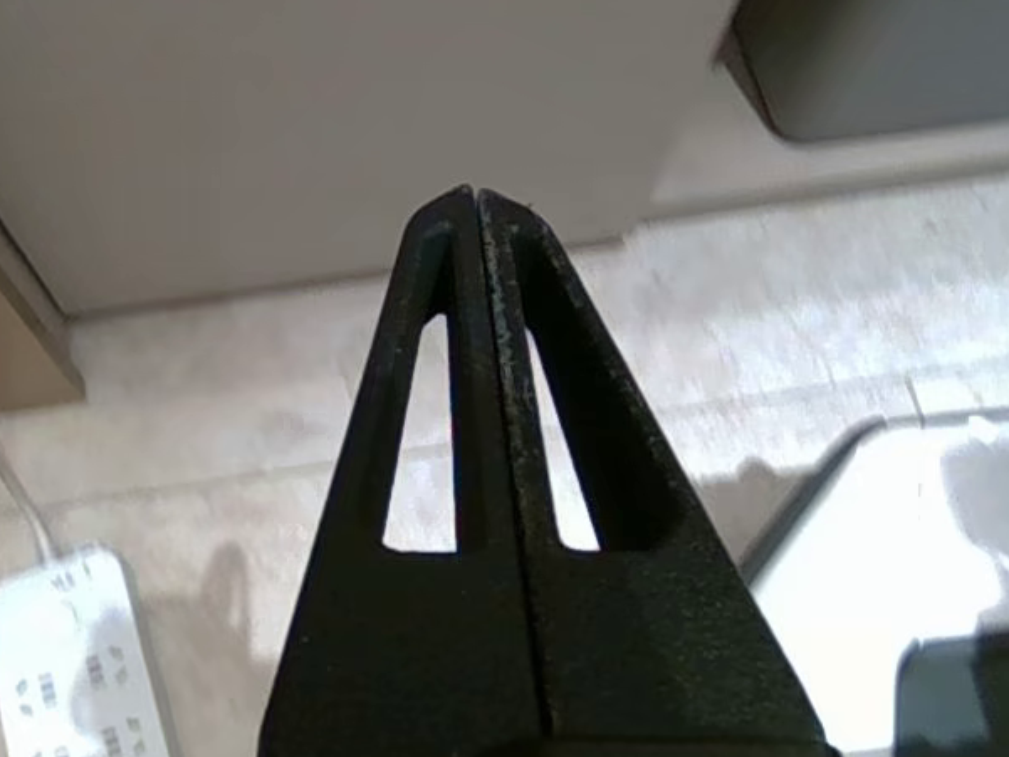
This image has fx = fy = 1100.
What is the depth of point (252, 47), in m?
0.528
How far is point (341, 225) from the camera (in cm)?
71.0
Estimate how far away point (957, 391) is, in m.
0.769
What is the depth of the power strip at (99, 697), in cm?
66.6
